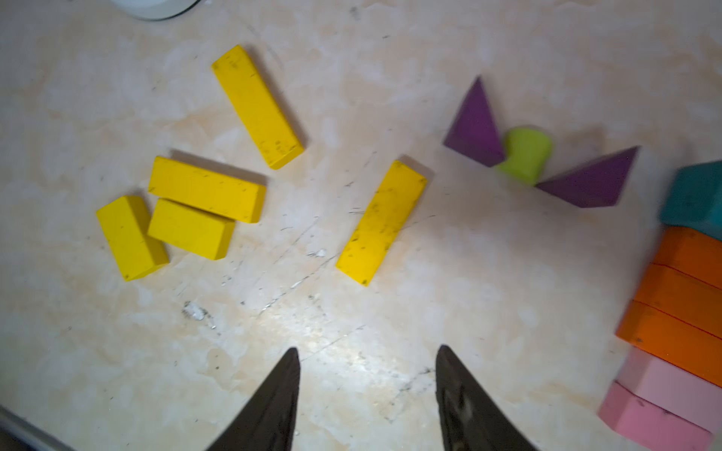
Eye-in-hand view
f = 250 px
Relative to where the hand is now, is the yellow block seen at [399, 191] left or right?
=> Right.
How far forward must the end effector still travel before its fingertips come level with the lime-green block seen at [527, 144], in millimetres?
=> 129 millimetres.
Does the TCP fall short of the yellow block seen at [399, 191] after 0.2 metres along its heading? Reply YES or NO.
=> NO.
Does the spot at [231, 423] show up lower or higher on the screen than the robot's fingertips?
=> Lower.
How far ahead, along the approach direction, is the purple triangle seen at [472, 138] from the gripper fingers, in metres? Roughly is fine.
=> 0.12 metres.
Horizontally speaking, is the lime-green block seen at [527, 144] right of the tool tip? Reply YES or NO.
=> YES.
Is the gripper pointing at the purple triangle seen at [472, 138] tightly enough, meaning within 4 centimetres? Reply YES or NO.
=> NO.
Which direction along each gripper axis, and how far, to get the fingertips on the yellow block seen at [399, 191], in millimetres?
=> 29 millimetres right, 21 millimetres up, 122 millimetres forward.
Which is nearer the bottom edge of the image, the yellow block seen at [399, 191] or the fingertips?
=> The fingertips.
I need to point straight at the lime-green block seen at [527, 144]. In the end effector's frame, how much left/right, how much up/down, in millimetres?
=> 121 millimetres right, 53 millimetres up.
